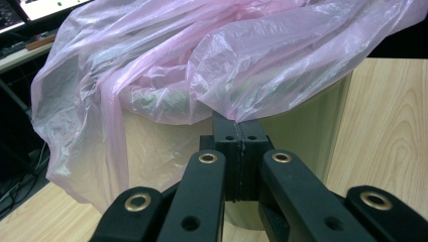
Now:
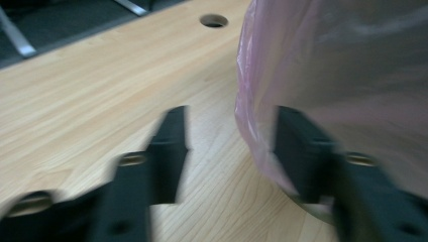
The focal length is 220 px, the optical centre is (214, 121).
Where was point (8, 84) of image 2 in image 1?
[44, 197]
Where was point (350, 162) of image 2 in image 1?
on the gripper
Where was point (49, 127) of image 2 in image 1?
[67, 220]
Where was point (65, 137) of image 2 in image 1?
[76, 225]
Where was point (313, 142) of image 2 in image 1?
on the gripper
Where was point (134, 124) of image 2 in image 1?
hidden
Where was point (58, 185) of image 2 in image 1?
out of view
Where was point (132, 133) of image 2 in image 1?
hidden
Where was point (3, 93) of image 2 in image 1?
[41, 205]
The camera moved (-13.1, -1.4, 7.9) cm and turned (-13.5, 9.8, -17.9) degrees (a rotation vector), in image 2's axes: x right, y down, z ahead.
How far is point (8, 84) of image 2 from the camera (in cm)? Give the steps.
Match in image 1: (44, 197)
Lens distortion: small
With the camera's turn undone = (44, 197) rotated by (13.5, -9.8, 17.9) degrees = (-30, 82)
Parallax in x = -30 − 8 = -38 px
Pixels from centre = -30 − 214 = -244 px
Depth = (focal length × move right − pixels from centre × move ahead) / parallax = (220 × (-13.1) − (-244) × 7.9) / (-38) = (-2882 − (-1927.6)) / (-38) = -954.4 / (-38) = 25.1 cm
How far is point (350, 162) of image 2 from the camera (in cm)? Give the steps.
Match in image 1: it moves with the camera, so can't triangulate
Depth ≈ 7.0 cm
